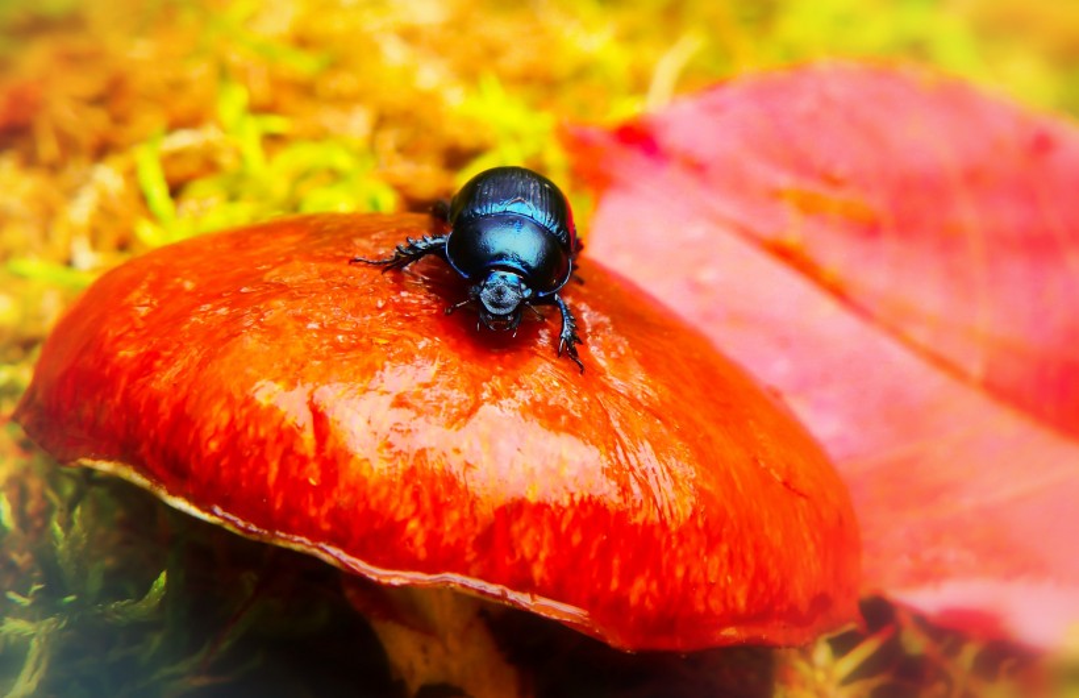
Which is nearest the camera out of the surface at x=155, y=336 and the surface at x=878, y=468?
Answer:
the surface at x=155, y=336
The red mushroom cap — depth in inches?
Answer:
3.6 inches
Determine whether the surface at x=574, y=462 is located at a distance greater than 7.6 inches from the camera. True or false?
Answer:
false
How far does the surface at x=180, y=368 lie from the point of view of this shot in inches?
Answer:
3.7 inches
